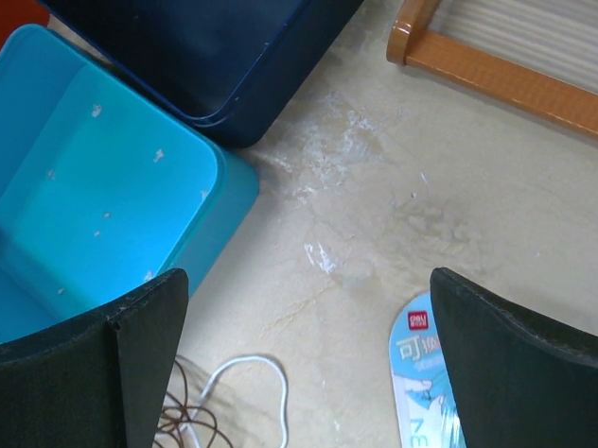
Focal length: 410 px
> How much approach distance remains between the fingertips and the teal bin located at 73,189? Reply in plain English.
Along where the gripper points, the separation between its tips and the teal bin located at 73,189 is 14 centimetres.
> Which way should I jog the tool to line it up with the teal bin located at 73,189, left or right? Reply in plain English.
Horizontally, the teal bin located at 73,189 is offset from the gripper to the left.
